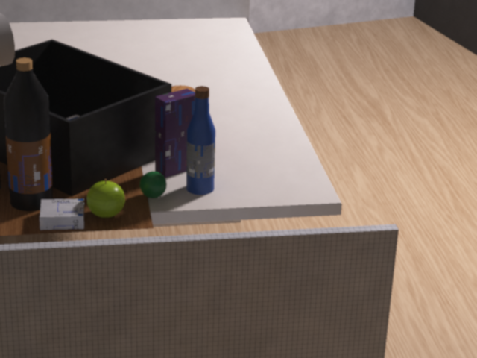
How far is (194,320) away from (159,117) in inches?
21.50

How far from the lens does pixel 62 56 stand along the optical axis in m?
2.740

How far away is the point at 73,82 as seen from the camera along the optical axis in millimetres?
2746

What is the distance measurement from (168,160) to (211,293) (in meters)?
0.500

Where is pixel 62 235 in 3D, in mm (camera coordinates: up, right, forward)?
(-181, -567, 3682)

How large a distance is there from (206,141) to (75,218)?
0.318 m

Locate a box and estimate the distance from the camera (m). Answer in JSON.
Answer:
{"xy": [172, 130], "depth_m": 2.455}

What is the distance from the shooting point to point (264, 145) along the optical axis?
2.663m

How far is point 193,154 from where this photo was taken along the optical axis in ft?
7.840

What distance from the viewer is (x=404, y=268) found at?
3571 millimetres

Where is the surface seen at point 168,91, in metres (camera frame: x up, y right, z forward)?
(0.194, -0.154, 2.530)

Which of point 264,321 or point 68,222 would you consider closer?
point 264,321

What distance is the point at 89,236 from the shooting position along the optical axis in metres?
3.683

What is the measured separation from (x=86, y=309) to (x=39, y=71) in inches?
35.30

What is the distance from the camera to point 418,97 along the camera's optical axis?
4825 mm

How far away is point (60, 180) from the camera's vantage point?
240.8cm

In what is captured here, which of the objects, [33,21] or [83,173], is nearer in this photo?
[83,173]

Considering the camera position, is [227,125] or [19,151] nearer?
[19,151]
